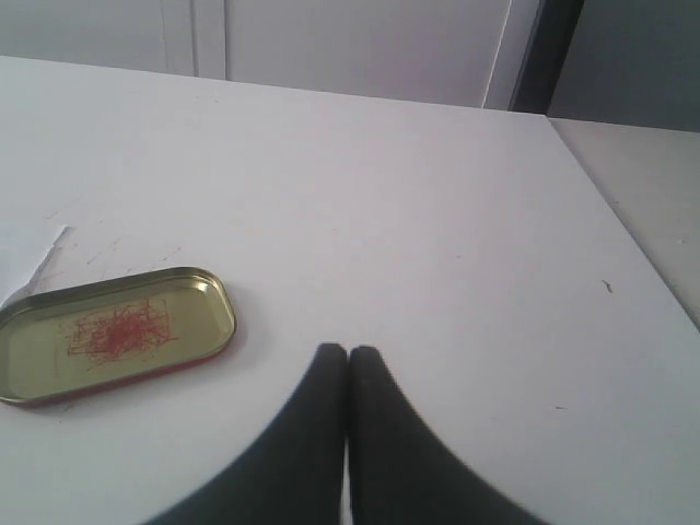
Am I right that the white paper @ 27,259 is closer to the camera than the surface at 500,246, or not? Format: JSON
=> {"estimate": true}
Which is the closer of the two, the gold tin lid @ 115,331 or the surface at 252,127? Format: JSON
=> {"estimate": "gold tin lid @ 115,331"}
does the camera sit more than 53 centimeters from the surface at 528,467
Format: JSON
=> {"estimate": false}
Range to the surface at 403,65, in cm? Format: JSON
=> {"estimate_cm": 76.8}
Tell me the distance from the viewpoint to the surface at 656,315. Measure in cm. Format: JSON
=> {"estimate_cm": 39.5}
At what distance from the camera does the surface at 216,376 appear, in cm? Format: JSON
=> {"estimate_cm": 32.0}
